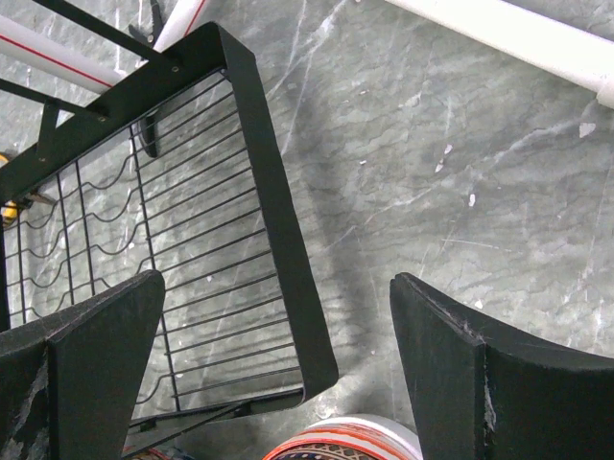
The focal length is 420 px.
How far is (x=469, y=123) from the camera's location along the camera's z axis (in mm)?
282

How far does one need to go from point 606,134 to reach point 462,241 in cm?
10.1

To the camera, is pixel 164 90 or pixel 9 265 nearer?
pixel 164 90

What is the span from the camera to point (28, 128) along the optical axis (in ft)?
1.792

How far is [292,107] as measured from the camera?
1.149 ft

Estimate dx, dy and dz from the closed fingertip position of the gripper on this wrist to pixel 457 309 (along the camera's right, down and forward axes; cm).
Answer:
(4.8, 0.2, -4.5)

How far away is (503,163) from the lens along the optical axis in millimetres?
271

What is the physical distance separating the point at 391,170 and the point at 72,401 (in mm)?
257

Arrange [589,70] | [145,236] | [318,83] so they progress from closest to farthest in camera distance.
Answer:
[589,70] → [318,83] → [145,236]

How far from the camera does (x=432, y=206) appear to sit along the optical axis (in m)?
0.289

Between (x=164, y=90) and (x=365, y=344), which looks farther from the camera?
(x=164, y=90)

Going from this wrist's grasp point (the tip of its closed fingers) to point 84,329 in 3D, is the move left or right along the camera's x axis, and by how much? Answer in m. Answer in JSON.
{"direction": "left", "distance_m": 0.040}

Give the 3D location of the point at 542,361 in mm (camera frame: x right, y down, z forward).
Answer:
(37, 21, 67)

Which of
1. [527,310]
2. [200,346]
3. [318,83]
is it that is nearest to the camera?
[527,310]

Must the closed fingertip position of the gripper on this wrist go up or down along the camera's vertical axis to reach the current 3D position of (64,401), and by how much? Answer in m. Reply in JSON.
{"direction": "down", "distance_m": 0.018}

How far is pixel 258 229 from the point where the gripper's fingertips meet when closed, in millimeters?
207

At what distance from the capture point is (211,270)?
1.222 ft

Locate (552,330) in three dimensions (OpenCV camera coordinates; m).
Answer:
(0.144, 0.059, 0.249)

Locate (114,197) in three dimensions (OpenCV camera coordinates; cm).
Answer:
(-21.0, -3.5, 44.6)

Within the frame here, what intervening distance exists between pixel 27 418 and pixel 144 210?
0.360m

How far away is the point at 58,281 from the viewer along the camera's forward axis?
479 mm

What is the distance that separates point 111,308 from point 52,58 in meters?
0.295

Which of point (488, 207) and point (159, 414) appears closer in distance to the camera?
point (488, 207)

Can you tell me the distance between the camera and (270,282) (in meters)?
0.341

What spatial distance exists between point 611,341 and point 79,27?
625 mm

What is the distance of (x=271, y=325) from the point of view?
1.100ft

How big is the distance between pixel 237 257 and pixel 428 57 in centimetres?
21.7
